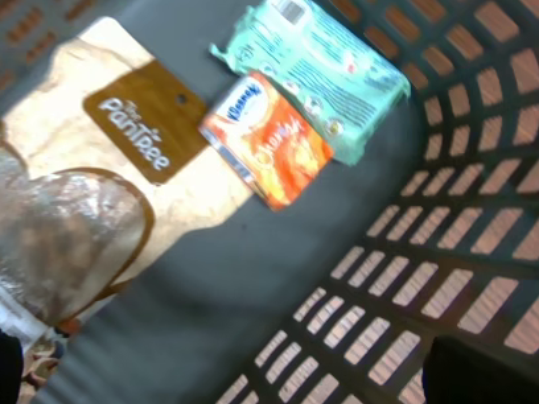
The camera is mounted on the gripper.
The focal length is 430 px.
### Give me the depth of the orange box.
10.4 inches.

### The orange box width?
2.1 inches.

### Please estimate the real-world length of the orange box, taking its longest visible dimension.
2.9 inches.

